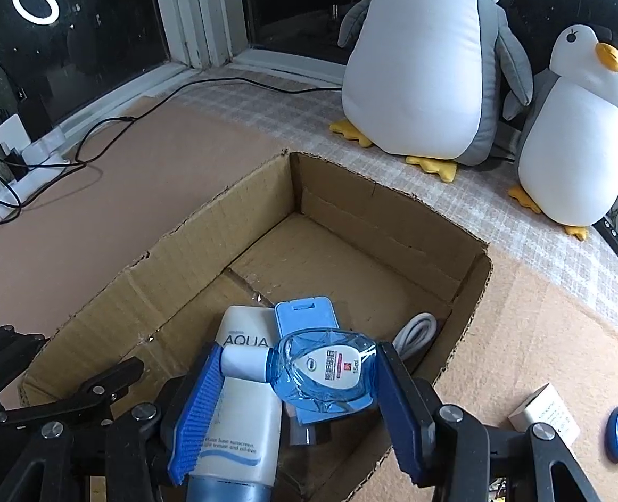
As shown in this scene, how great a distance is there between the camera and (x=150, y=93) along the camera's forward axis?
0.473 m

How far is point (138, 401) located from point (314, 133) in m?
0.324

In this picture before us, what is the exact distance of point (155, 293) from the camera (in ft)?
0.657

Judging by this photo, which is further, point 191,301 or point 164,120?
point 164,120

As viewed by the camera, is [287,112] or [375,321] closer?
[375,321]

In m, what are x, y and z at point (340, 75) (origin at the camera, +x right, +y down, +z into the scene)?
(0.049, -0.261, 0.440)

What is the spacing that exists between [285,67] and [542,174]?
415 millimetres

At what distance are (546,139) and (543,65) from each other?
83 millimetres

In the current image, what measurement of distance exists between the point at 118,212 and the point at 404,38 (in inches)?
12.76

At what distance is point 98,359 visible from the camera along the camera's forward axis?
17.9cm

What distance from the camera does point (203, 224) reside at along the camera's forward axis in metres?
0.209

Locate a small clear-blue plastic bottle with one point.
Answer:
(322, 376)

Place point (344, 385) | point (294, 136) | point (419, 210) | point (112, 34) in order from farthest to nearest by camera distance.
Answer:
1. point (112, 34)
2. point (294, 136)
3. point (419, 210)
4. point (344, 385)

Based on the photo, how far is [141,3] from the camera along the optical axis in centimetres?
40.0

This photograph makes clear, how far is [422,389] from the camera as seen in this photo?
0.087m

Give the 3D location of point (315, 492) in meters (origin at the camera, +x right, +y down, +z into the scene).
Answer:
(0.005, 0.135, 0.148)

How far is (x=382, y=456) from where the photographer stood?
4.45 inches

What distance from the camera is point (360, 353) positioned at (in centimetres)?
11.0
